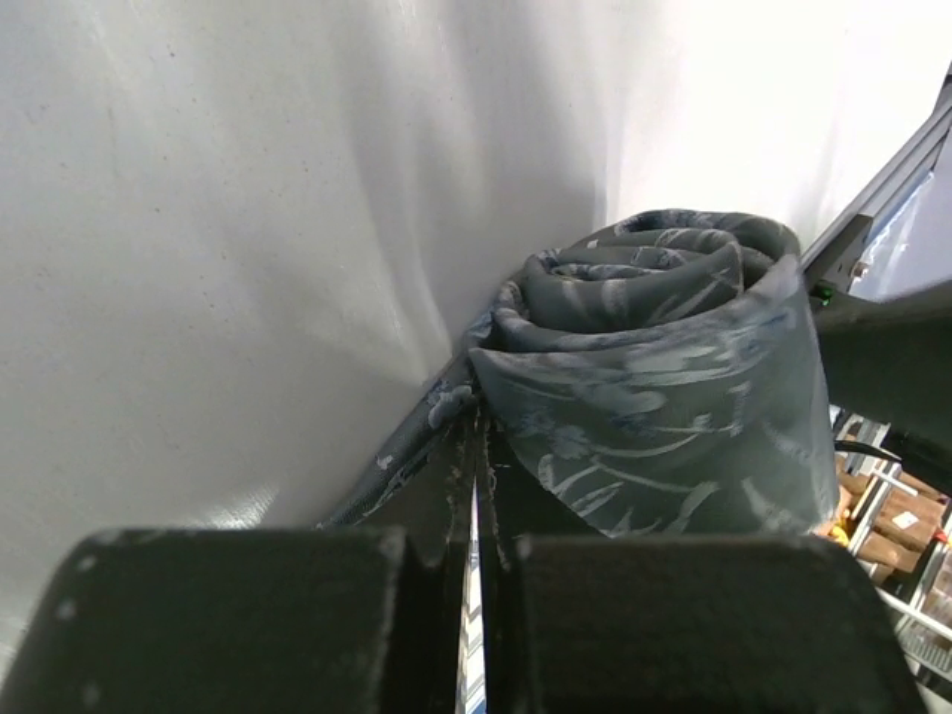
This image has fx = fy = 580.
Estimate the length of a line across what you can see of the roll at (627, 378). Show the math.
Actual size ~ 7.1 cm
Endpoints: (482, 391), (822, 362)
Apparent size = sqrt((822 - 482)**2 + (391 - 362)**2) = 341 px
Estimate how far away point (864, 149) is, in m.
0.33
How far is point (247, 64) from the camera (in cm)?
7.9
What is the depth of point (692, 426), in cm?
11.2
